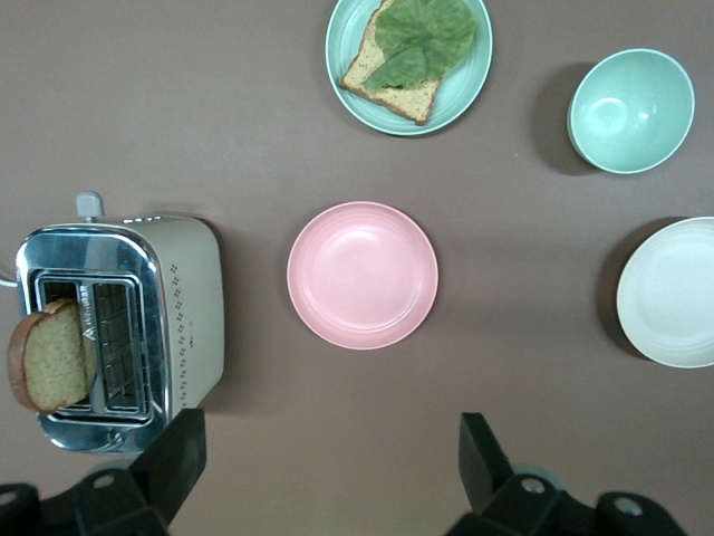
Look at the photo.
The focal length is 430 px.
Grasp planning: width of the pink plate at x=363, y=273?
Answer: 19.9 cm
Which is closer: the light blue plate at x=460, y=88, the toaster at x=142, y=276?
Answer: the toaster
What is the depth value of the pink plate at x=363, y=273?
Answer: 59.1 cm
In the actual world, the toaster at x=142, y=276 is how far from the pink plate at x=363, y=273?
Answer: 27.6 cm
